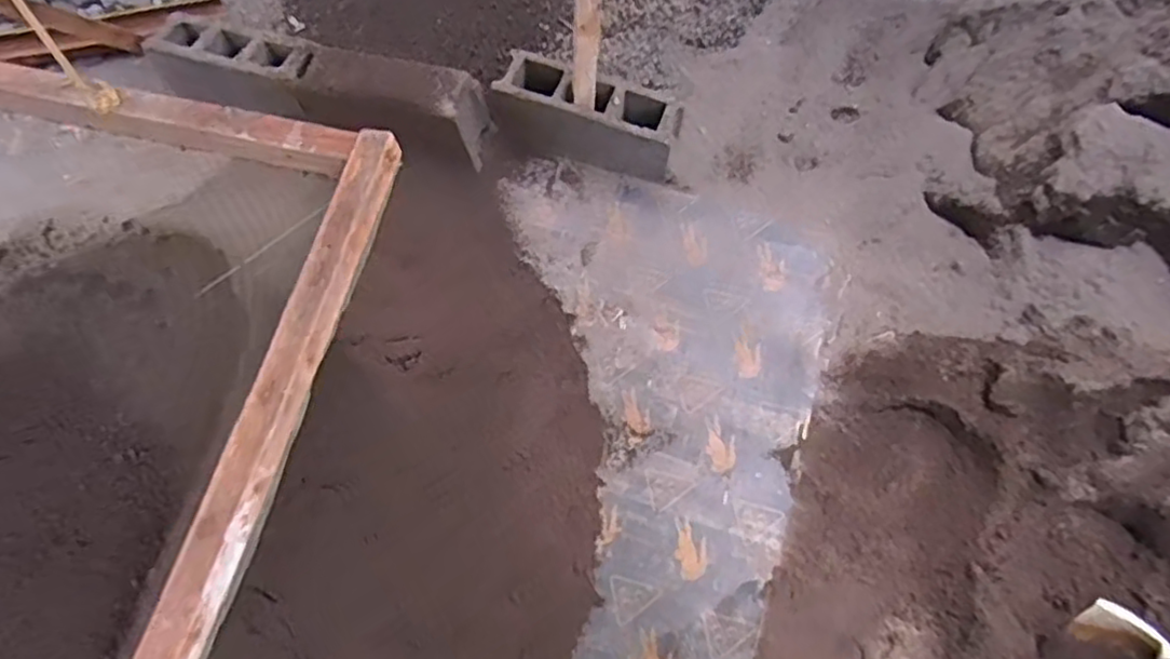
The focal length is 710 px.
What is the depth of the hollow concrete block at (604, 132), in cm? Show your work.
Opposite edges: (490, 90), (670, 146)
Real size ≈ 41.1 cm
Size in pixels = √((670 - 490)² + (146 - 90)²) = 189 px
Depth = focal length × real size / size in pixels = 710 × 41.1 / 189 = 154.4 cm
